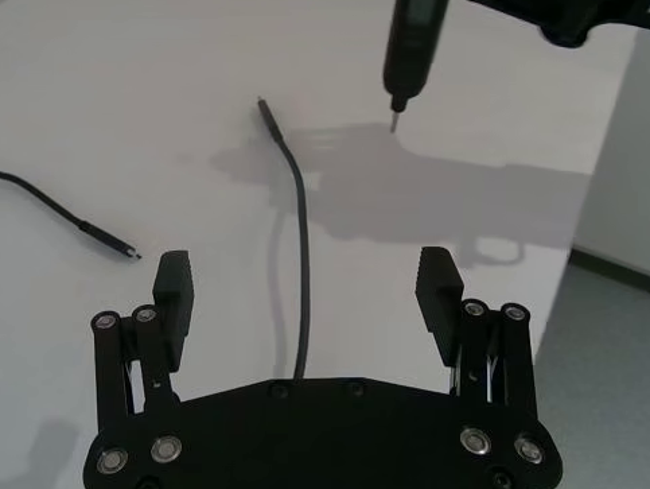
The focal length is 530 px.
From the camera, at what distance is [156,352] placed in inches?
5.40

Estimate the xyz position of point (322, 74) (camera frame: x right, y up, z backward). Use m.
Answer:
(-0.003, 0.141, -0.434)

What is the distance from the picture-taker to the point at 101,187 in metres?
0.339

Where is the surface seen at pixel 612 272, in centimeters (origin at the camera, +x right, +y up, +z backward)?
(68.9, -6.6, -132.1)

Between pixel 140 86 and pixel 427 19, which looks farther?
pixel 140 86

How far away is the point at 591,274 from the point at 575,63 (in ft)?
3.154

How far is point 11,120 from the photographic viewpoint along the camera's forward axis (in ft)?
1.201

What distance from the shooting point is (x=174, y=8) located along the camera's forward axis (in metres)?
0.491

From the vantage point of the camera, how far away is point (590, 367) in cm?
114.4

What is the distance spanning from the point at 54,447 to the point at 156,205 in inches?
5.98

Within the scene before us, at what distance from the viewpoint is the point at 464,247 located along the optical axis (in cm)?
34.0

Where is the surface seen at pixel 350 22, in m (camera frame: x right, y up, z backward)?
(0.024, 0.208, -0.487)

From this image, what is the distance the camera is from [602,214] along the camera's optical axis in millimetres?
1182

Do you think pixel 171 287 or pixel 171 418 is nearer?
pixel 171 418

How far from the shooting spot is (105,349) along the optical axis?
13.7cm

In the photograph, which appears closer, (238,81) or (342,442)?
(342,442)

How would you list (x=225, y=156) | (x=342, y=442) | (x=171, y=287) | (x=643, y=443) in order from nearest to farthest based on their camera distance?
(x=342, y=442) → (x=171, y=287) → (x=225, y=156) → (x=643, y=443)

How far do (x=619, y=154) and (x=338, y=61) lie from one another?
0.831 meters

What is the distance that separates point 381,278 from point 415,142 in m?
0.124

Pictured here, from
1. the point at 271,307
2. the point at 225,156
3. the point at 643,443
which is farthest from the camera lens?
the point at 643,443

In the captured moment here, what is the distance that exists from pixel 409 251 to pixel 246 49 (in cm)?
24.6

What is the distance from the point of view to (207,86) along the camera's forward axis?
1.363 feet

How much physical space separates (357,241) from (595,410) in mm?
963
